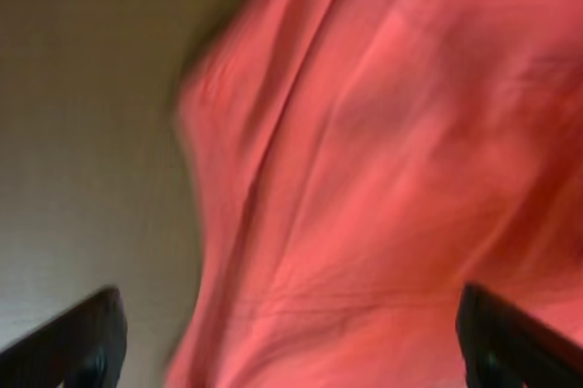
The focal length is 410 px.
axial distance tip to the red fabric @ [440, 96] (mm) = 154
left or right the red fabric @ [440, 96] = right
